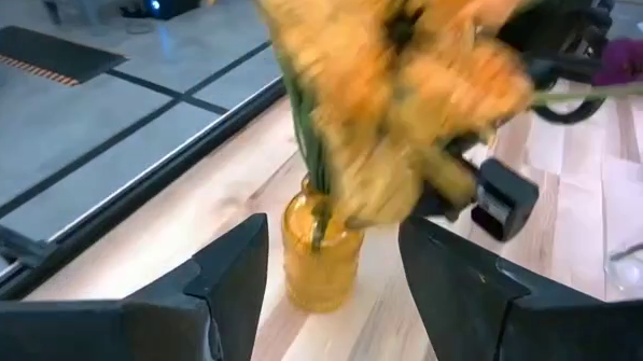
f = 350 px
Q1. how far do I still have to push forward to be even with the yellow vase
A. 258 millimeters
B. 552 millimeters
C. 121 millimeters
D. 1177 millimeters
A1. C. 121 millimeters

